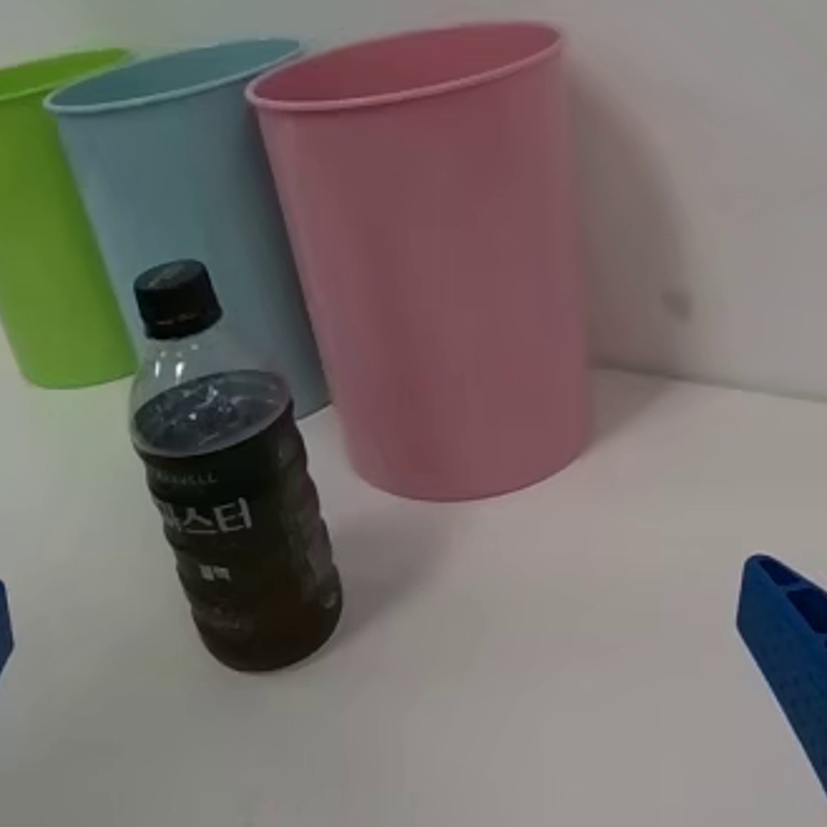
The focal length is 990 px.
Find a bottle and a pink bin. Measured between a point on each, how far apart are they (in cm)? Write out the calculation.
Bottle: at (222, 451), depth ≈ 38.7 cm
Pink bin: at (436, 227), depth ≈ 46.7 cm
Gap across the image ≈ 13.0 cm
Depth gap = 46.7 - 38.7 = 8.0 cm
Distance = √(gap across the image² + depth gap²) = √(13.0² + 8.0²) = 15.3 cm
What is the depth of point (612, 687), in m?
0.397
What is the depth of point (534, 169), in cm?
47.2
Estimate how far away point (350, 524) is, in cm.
53.0
